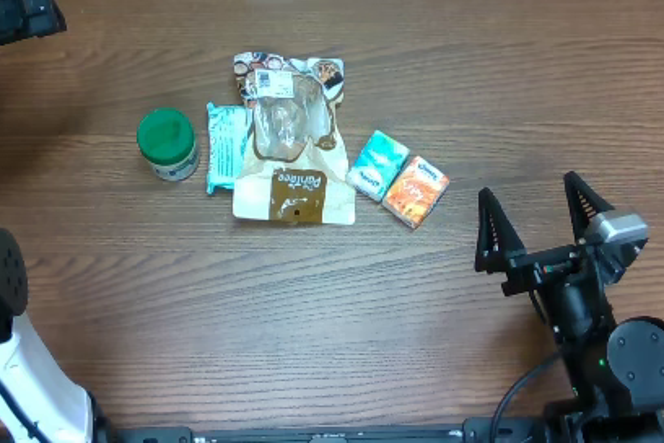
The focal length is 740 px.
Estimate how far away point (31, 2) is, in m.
0.677
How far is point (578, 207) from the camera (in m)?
0.750
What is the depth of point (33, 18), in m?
0.675
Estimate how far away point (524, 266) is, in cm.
67.9
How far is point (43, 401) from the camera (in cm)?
60.3
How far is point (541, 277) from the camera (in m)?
0.665
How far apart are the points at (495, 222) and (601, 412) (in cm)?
18.3
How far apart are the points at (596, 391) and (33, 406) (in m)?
0.477
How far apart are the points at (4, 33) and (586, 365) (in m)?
0.582
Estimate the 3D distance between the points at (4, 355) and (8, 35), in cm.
28.2
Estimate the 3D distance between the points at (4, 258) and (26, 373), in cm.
11.9
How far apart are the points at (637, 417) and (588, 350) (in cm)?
8.4
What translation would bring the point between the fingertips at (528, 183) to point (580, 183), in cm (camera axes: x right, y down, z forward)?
5.0, 0.0, -0.4
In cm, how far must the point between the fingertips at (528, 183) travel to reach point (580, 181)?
5.1
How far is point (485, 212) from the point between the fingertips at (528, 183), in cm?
5.6
